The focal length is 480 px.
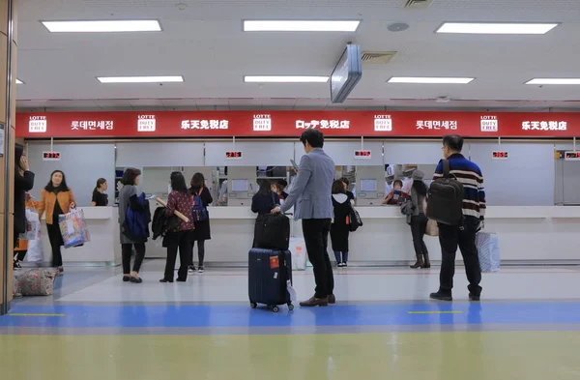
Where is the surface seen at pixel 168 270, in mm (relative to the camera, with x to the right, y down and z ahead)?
(-1457, 963, 5730)

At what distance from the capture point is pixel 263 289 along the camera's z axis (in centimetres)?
387

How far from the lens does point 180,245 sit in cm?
583

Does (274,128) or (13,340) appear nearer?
(13,340)

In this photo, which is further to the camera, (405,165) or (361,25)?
(405,165)

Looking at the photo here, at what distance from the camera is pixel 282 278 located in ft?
12.7

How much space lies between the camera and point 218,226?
7.78 metres

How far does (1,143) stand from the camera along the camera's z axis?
3.75 meters

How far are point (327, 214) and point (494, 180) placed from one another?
7618 mm

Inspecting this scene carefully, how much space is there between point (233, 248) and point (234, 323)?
437 cm

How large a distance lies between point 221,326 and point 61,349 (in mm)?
1030

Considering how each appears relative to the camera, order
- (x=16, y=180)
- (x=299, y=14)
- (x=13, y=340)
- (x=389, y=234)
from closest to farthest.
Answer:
(x=13, y=340), (x=16, y=180), (x=299, y=14), (x=389, y=234)

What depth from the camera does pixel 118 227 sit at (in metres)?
8.01

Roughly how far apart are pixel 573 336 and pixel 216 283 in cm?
373

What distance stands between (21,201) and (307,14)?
331cm

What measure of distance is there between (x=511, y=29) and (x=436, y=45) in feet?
2.92

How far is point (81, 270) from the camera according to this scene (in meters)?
7.15

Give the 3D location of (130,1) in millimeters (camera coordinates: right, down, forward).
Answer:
(-1536, -1810, 4582)

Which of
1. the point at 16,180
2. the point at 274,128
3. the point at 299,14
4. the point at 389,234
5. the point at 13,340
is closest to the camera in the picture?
the point at 13,340

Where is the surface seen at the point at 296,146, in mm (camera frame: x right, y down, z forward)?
(131, -907, 9953)

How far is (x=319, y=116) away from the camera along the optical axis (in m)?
9.15

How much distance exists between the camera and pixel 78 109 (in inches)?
389

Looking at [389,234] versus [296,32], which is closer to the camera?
[296,32]
